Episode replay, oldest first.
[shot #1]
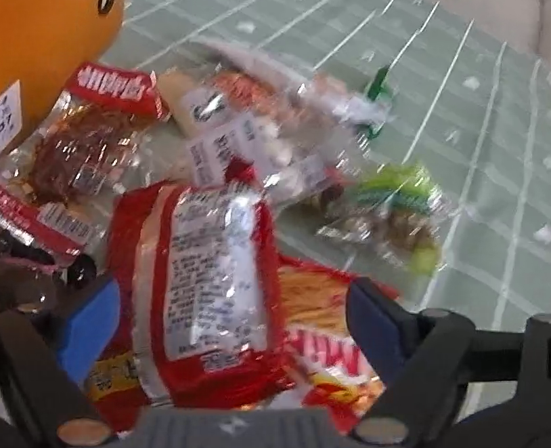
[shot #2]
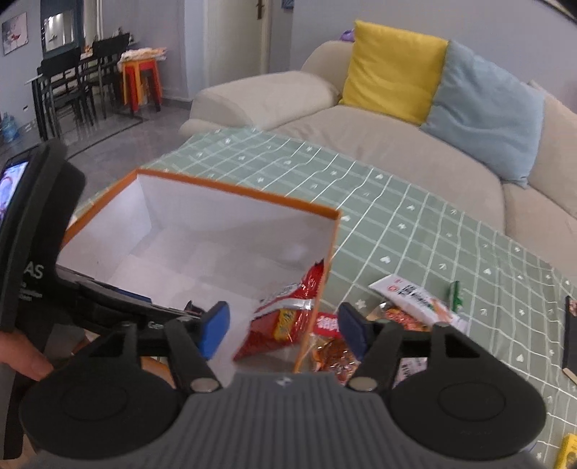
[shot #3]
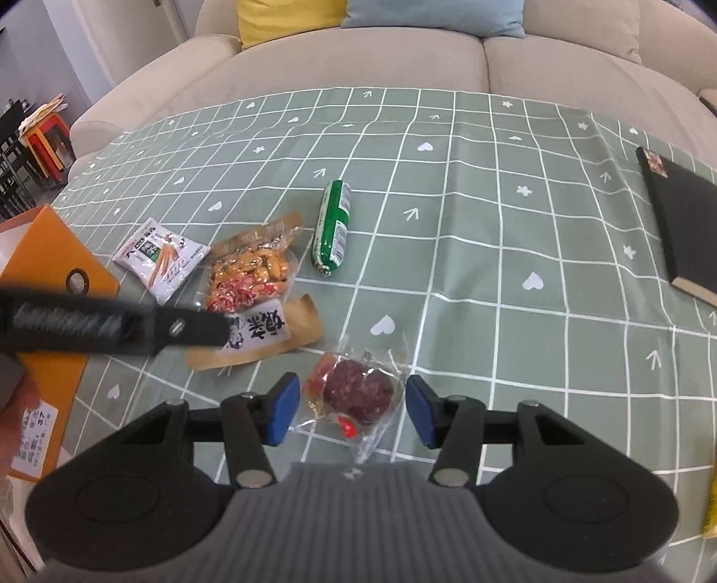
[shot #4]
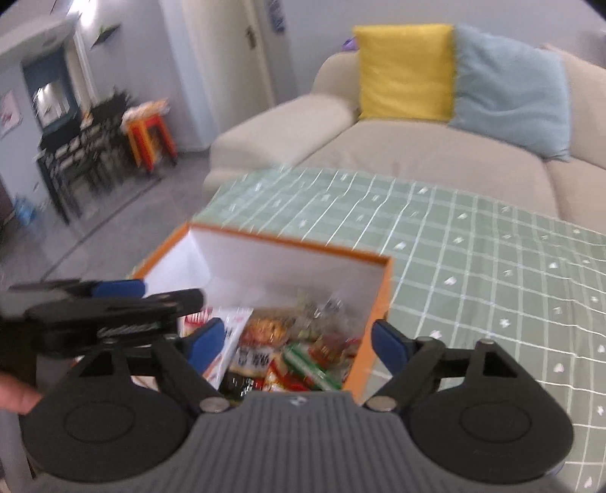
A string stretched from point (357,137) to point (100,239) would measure 173.8 centimetres.
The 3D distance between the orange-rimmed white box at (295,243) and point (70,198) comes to 296.9 centimetres.
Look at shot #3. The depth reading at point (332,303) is 21.5 centimetres.
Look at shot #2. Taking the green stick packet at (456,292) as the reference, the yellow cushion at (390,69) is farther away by 48.8 centimetres.
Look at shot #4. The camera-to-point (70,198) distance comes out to 211.7 centimetres.
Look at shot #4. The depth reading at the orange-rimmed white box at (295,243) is 31.4 centimetres.
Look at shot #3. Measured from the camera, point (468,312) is 19.4 centimetres away.
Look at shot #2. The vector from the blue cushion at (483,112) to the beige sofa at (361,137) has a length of 47.1 centimetres.
